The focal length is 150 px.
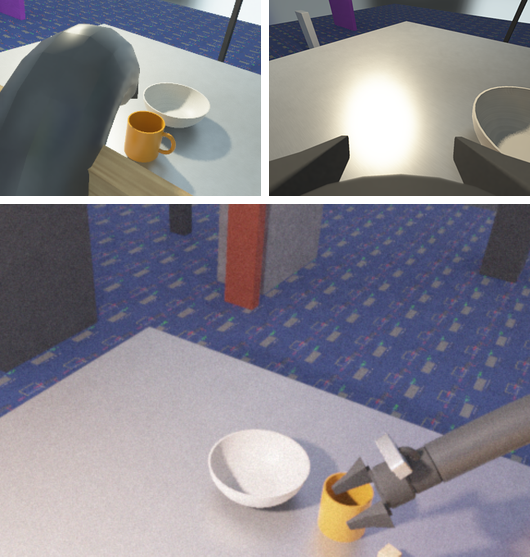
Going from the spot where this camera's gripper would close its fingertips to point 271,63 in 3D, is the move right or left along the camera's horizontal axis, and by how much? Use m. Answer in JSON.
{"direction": "left", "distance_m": 0.439}

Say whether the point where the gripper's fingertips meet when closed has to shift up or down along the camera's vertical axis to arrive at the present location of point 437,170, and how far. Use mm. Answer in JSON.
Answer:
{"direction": "down", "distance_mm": 80}

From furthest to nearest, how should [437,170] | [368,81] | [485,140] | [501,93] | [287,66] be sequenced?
[287,66] > [368,81] > [501,93] > [437,170] > [485,140]

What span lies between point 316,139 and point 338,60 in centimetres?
33.4

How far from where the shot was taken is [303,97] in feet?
1.22

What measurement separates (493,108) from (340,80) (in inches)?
15.40

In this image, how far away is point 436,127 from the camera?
0.981 feet

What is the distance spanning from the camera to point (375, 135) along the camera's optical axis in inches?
11.20

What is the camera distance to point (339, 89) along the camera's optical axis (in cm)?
39.8

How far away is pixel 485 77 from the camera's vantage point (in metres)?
0.44

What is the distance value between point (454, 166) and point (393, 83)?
25.7cm

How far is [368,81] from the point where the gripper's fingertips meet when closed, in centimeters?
34.3

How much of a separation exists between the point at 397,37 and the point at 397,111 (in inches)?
19.80

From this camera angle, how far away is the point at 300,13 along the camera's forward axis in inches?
60.28

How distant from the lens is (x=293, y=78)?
439 mm

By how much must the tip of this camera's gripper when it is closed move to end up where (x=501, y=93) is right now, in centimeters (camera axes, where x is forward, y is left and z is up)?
(19.1, -20.1, 4.4)

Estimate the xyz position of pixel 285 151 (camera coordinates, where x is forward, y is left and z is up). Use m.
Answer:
(0.259, 0.198, -0.092)

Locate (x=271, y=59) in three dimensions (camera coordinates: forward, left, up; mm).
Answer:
(1966, 1683, 507)

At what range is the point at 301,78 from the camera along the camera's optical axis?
43.6 cm

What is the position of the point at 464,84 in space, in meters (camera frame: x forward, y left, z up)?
(0.417, -0.180, 0.038)

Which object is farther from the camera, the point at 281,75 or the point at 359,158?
the point at 281,75

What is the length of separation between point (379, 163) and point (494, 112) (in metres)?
0.24

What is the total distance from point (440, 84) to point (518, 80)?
22.9cm

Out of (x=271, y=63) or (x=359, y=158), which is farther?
(x=271, y=63)

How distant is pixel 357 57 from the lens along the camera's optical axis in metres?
0.55

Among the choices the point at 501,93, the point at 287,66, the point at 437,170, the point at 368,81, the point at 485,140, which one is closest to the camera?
the point at 485,140
